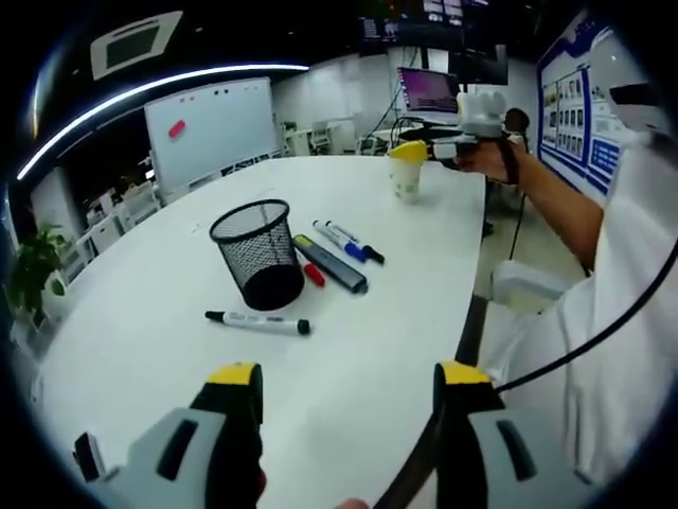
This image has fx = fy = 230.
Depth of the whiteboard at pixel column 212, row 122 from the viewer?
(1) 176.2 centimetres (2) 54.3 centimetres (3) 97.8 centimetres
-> (3) 97.8 centimetres
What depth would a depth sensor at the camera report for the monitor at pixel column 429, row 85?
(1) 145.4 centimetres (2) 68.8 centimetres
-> (2) 68.8 centimetres
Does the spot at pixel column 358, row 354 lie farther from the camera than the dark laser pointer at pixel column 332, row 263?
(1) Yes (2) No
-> (2) No
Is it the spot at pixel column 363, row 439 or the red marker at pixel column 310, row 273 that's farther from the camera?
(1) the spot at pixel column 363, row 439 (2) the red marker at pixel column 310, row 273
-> (2) the red marker at pixel column 310, row 273
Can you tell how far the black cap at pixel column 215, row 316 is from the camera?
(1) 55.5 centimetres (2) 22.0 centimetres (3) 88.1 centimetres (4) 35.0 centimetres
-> (2) 22.0 centimetres
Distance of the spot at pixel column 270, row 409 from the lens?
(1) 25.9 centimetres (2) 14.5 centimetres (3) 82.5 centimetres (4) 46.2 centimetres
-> (2) 14.5 centimetres
